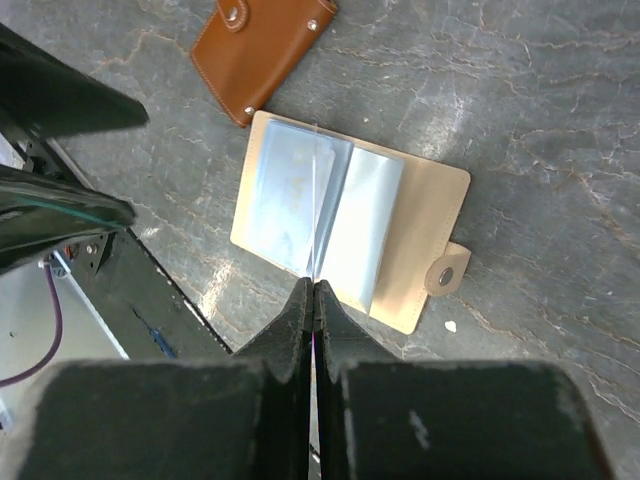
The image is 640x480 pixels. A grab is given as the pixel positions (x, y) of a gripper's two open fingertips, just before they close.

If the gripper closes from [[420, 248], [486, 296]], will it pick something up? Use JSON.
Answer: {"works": true}

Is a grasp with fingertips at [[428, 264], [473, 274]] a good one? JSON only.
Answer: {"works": true}

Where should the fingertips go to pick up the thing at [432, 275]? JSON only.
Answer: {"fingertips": [[420, 259], [484, 279]]}

